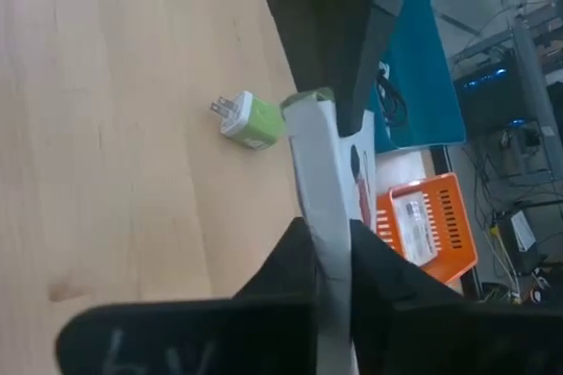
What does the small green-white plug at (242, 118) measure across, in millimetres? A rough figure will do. roughly 39 mm
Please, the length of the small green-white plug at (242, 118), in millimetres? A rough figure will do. roughly 59 mm
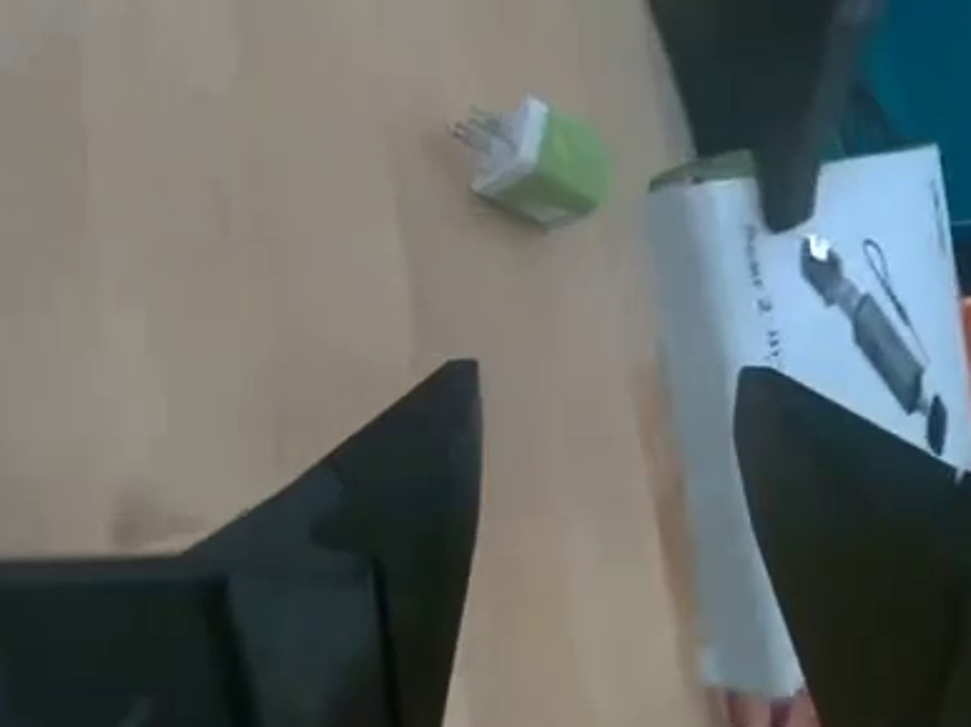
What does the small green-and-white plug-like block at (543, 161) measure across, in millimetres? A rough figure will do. roughly 49 mm
